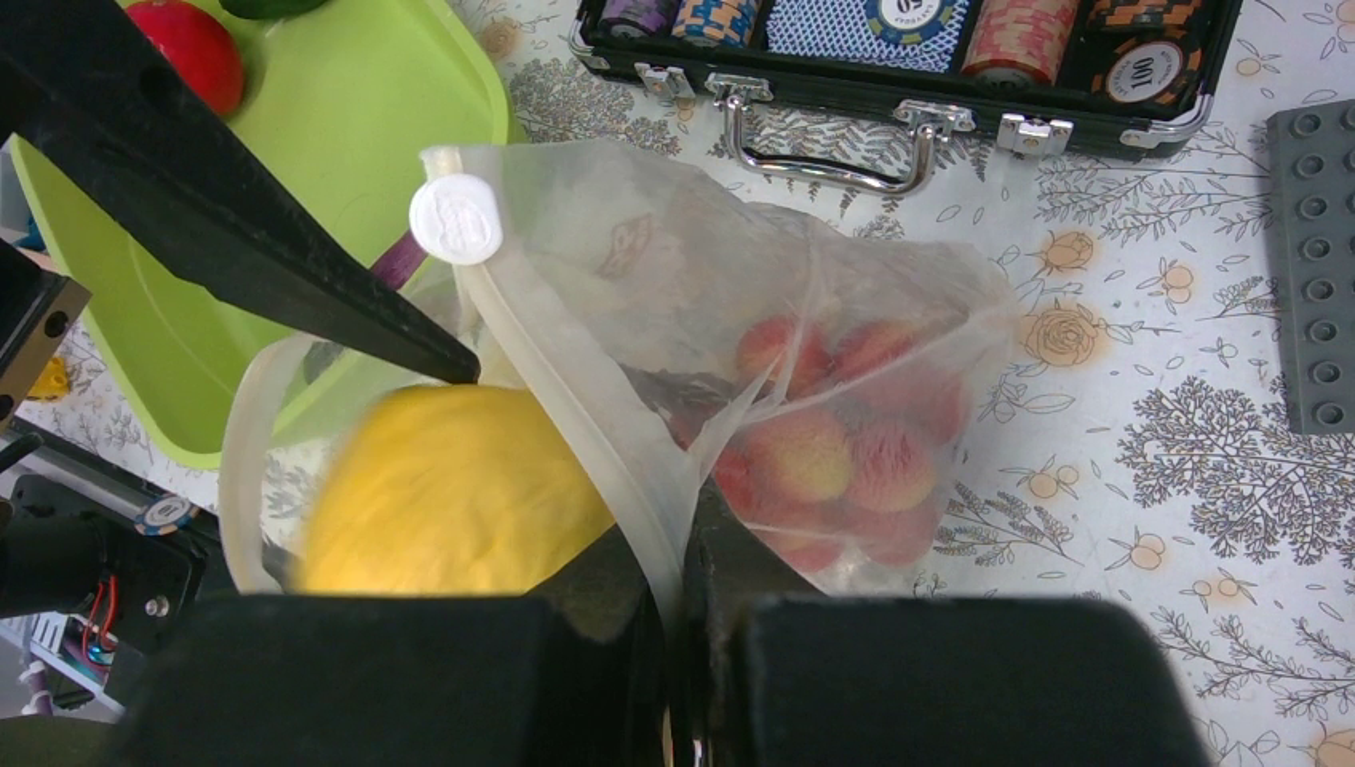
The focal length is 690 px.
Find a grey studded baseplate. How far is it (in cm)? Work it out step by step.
Pixel: (1311, 131)
Opposite edges: (1311, 107), (1311, 433)
Span in pixels = 433 - 107 = 326 px
Actual span ≈ 12.5 cm
Depth = focal length * actual span / span in pixels = 690 * 12.5 / 326 = 26.5 cm
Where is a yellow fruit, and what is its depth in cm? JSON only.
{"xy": [459, 502], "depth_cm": 13.7}
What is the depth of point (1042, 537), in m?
0.299
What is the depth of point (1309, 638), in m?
0.266
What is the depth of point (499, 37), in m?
0.430
